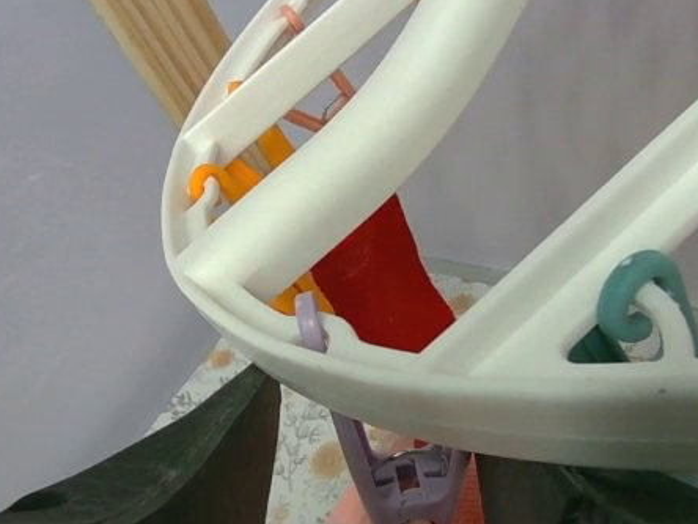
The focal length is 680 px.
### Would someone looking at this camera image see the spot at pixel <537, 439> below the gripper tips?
yes

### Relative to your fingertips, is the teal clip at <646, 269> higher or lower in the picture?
higher

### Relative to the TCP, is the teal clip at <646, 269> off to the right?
yes

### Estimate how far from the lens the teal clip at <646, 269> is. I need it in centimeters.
10.0

